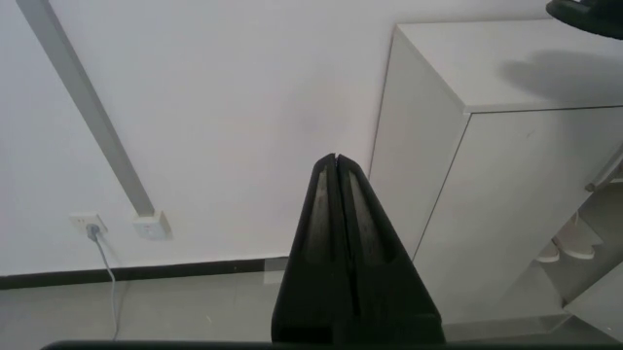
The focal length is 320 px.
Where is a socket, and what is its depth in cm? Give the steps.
Location: (81, 219)
Edges: (72, 223), (102, 223)
Span in pixels = 102 − 72 = 30 px
True span ≈ 7.3 cm
Distance from the camera = focal length × true span / span in pixels = 320 × 7.3 / 30 = 77.9 cm
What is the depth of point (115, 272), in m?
0.95
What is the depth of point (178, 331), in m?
0.88
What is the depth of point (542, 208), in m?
0.46
